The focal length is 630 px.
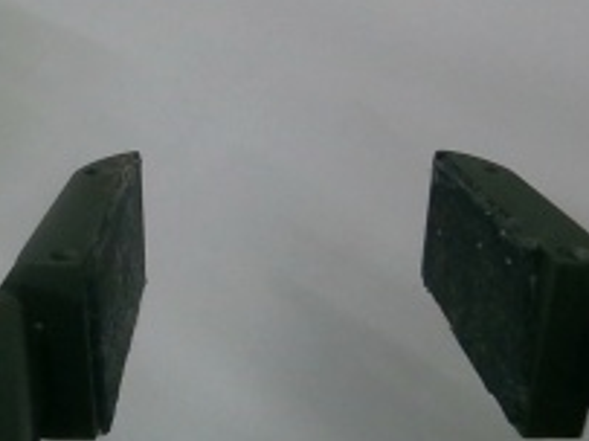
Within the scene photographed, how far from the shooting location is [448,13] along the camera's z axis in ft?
0.625

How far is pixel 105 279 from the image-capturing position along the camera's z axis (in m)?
0.076

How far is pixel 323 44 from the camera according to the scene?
191mm

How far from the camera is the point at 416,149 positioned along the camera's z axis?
0.551 feet

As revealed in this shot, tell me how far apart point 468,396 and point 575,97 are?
85mm

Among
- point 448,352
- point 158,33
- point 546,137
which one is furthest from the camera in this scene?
point 158,33

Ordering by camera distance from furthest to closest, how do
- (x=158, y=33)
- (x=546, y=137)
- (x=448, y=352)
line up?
1. (x=158, y=33)
2. (x=546, y=137)
3. (x=448, y=352)

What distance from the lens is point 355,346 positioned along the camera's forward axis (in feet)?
0.474

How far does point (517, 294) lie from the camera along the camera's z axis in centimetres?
8.0

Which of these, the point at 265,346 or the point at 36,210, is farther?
the point at 36,210

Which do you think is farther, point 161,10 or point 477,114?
point 161,10

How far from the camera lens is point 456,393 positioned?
0.137 meters

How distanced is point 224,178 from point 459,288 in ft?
0.296

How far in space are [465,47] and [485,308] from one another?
0.115 metres

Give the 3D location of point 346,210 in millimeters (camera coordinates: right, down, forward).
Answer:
(13, -3, 162)

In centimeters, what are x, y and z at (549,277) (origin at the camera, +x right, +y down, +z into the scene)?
(2.9, 0.6, 7.5)

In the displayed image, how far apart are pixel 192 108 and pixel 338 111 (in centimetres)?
4.3

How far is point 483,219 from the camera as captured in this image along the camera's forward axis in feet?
0.287

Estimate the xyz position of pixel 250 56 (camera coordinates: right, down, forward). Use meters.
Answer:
(-0.014, -0.051, 0.193)

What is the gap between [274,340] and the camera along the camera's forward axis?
0.147 m

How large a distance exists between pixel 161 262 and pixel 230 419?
4.4 cm

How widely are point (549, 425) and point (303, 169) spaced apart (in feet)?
0.329

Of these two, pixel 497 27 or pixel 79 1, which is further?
pixel 79 1
